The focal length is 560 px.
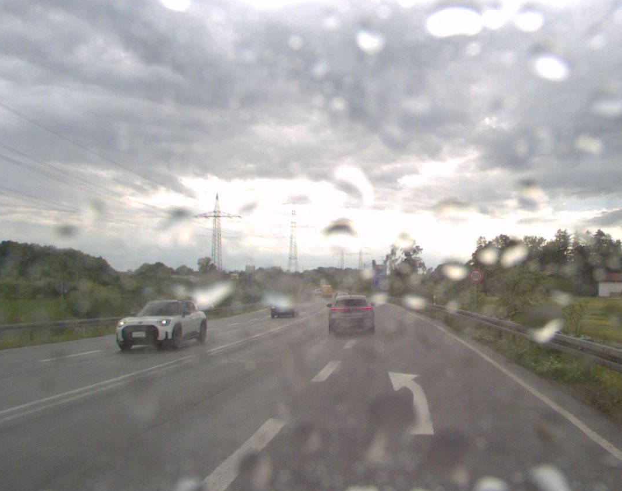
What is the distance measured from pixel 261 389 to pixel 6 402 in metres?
3.70

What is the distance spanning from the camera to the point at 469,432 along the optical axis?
5754mm

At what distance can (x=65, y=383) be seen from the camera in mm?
10941

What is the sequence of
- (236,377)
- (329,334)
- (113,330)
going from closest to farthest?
(236,377) → (329,334) → (113,330)

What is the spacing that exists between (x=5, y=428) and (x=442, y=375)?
658 cm

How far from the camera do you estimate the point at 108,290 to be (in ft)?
250

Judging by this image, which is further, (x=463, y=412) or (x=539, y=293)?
(x=539, y=293)

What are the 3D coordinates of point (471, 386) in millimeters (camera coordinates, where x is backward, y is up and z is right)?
(-8449, -2182, 2550)

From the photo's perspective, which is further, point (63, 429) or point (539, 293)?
point (539, 293)

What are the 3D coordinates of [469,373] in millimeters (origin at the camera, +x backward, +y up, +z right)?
(-9887, -2308, 2953)

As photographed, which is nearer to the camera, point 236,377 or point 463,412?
point 463,412

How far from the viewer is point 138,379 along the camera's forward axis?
35.9 ft

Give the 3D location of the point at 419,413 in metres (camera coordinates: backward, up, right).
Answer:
(-6.75, -2.06, 1.37)

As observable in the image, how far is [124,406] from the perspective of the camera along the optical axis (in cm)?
825

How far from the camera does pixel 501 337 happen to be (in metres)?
17.1

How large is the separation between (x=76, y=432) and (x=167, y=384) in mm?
3411

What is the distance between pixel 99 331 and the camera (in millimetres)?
27552

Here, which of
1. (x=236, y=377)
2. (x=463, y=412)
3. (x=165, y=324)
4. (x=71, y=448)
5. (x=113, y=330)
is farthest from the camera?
(x=113, y=330)

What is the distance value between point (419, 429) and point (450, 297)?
57034 millimetres

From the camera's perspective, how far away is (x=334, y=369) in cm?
1132

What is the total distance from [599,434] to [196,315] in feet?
52.8

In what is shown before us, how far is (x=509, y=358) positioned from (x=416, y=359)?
208cm

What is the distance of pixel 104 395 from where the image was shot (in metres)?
9.27
